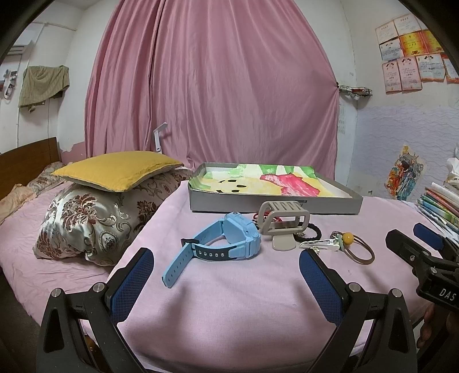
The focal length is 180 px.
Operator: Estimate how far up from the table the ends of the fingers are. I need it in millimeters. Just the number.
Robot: 47
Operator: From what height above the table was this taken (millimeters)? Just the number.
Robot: 130
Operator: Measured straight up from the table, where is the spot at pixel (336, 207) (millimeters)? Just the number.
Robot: 17
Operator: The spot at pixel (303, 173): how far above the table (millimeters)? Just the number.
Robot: 21
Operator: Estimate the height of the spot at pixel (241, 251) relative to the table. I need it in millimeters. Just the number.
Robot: 16
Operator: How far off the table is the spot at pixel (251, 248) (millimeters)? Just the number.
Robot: 18
